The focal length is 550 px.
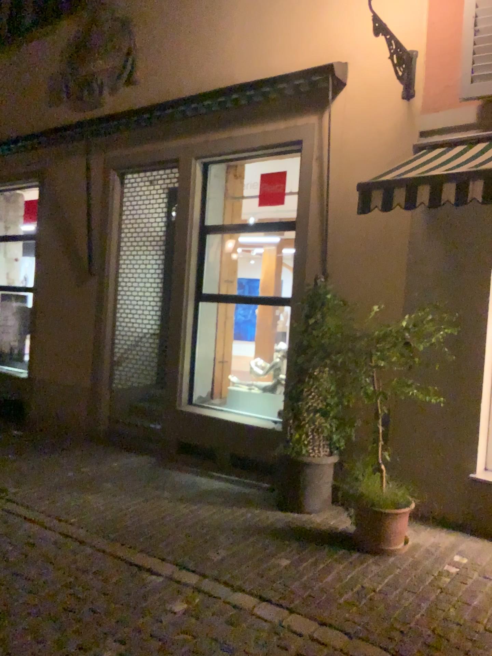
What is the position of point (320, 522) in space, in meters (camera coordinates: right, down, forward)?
(0.59, 1.58, 4.33)

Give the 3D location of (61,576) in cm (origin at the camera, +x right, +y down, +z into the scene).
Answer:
(-121, 169, 364)

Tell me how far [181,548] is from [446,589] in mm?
1856

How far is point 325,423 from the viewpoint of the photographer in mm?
4176

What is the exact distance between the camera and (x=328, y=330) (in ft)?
14.5

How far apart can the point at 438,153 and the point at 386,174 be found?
1.77ft

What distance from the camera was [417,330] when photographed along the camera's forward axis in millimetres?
3930

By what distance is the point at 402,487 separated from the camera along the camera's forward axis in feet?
14.2

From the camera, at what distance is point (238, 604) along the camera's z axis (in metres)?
3.39

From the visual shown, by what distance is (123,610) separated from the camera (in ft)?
10.7

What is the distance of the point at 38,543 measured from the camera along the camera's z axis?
13.6ft

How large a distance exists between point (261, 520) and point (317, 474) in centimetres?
73

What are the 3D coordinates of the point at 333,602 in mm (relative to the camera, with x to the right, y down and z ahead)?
(548, 1750, 3436)

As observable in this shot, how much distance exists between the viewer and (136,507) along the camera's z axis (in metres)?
4.89

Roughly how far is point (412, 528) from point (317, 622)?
185cm

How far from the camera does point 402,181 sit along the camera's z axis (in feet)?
12.6
